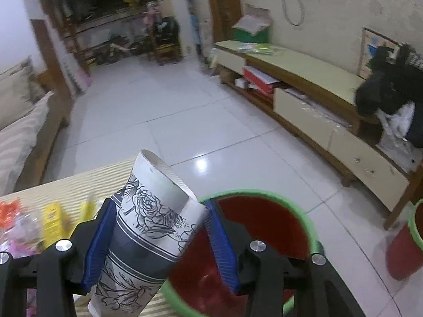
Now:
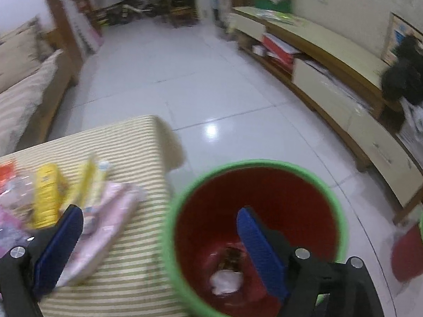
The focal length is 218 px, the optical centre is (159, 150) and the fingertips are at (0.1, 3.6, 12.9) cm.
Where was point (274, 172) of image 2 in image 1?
[252, 199]
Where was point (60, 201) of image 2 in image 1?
[65, 235]
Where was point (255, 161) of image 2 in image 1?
[234, 191]
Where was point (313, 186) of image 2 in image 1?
[287, 210]
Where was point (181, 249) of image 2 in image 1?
[174, 271]
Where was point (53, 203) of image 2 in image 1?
[60, 236]
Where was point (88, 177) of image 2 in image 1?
[88, 214]
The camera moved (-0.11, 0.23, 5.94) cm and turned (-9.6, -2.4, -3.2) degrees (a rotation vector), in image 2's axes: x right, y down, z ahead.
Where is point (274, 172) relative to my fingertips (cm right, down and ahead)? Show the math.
Match in image 1: (252, 199)
Lens distortion: too large to triangulate
Depth ≈ 30.4 cm
Right of the camera ≈ 18.0 cm
Down from the camera ≈ 3.4 cm
Offset = (right, down, depth) − fingertips = (18.0, 3.4, 30.4) − (0.1, 3.6, 12.9) = (17.9, -0.2, 17.5) cm
If I closed now, would that point be between the fingertips? no
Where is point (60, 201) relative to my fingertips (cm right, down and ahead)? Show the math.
Match in image 1: (65, 235)
Lens distortion: too large to triangulate
Depth ≈ 30.7 cm
Right of the camera ≈ -15.5 cm
Down from the camera ≈ 7.8 cm
Offset = (right, down, depth) − fingertips = (-15.5, 7.8, 30.7) − (0.1, 3.6, 12.9) = (-15.6, 4.2, 17.8) cm
If I closed now, would that point be between the fingertips? no
